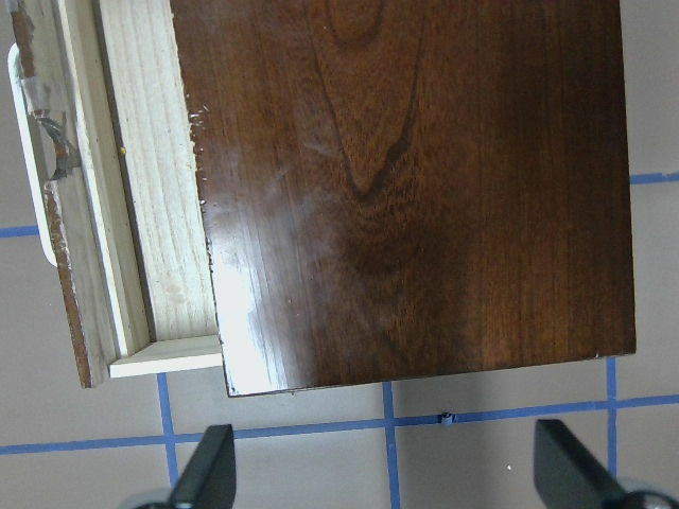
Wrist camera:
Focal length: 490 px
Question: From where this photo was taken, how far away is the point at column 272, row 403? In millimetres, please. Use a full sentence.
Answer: The camera sees the point at column 272, row 403 at a depth of 530 millimetres.

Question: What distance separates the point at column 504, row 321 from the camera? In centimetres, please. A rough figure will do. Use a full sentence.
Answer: The point at column 504, row 321 lies at roughly 31 centimetres from the camera.

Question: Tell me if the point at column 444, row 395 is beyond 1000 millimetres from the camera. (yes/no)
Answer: no

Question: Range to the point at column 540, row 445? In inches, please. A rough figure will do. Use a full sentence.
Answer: The estimated depth of the point at column 540, row 445 from the camera is 6 inches.

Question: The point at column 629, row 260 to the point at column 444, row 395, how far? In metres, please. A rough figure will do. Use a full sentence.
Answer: Measured point to point, the point at column 629, row 260 and the point at column 444, row 395 are 0.28 metres apart.

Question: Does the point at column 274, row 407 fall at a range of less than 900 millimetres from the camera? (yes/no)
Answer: yes

